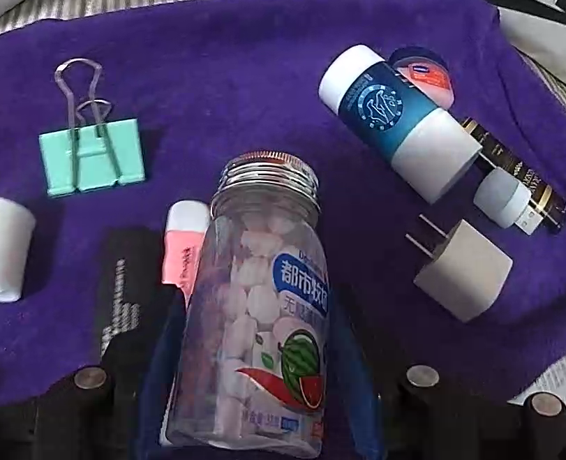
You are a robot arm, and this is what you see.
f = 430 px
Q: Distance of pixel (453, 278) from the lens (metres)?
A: around 0.152 m
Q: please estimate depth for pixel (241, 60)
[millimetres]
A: around 209 mm
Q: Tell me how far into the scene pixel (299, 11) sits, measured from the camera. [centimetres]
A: around 20.7 cm
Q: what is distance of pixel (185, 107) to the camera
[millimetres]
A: around 194 mm
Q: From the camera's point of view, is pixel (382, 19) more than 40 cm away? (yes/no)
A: no
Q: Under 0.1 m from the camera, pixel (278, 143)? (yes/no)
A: no
